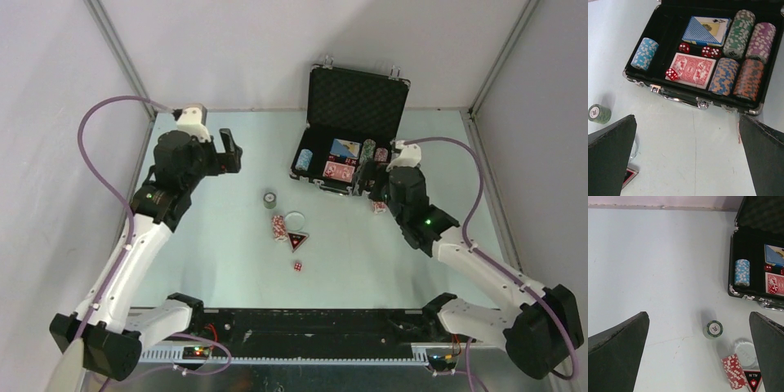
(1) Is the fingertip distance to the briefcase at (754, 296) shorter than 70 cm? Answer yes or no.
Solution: Yes
